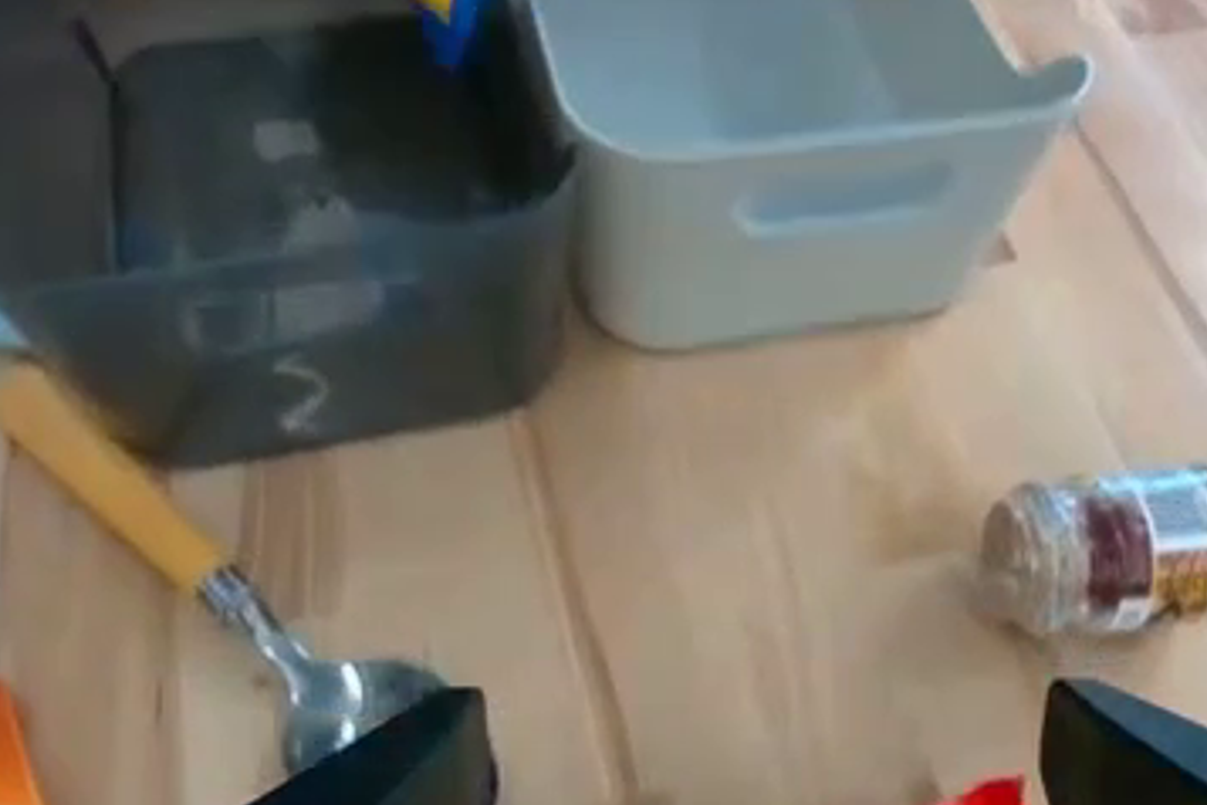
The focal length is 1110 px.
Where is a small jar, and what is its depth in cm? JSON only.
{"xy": [1117, 553], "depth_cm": 26.4}
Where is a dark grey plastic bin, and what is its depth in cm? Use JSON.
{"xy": [255, 208], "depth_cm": 34.4}
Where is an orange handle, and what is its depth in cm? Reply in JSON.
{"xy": [35, 414], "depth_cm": 29.8}
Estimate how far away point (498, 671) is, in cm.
27.7
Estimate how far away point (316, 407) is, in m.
0.287
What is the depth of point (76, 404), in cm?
29.9
